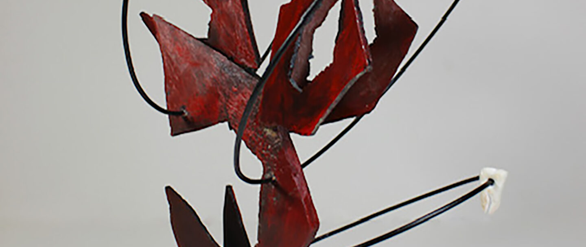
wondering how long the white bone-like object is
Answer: 3.0 centimetres
